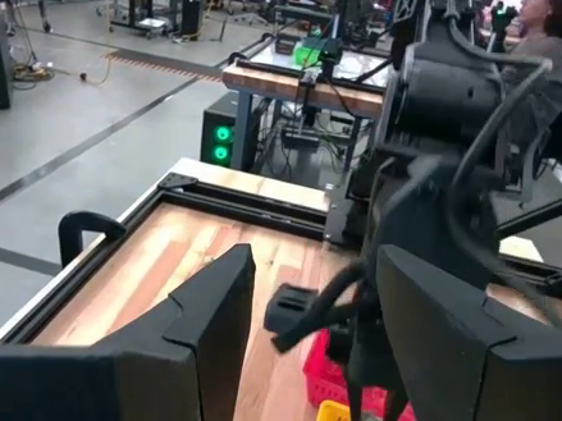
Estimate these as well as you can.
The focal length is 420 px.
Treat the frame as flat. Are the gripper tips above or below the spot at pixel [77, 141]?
below
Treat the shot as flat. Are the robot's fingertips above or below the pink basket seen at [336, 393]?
above
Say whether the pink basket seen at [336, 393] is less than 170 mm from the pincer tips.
no
